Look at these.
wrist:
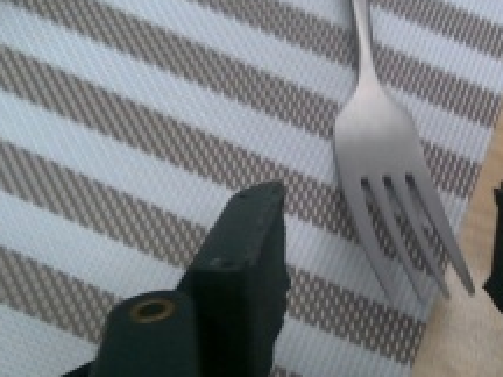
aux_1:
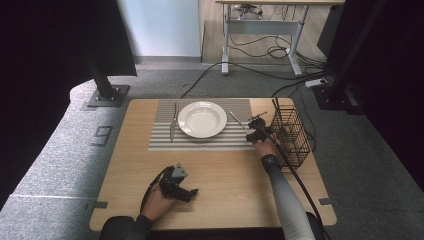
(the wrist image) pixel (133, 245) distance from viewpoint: 5 in.
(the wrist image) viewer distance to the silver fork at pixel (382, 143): 5 in.
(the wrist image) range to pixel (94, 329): 5 in.
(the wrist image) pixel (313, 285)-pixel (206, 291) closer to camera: Pixel (206, 291).
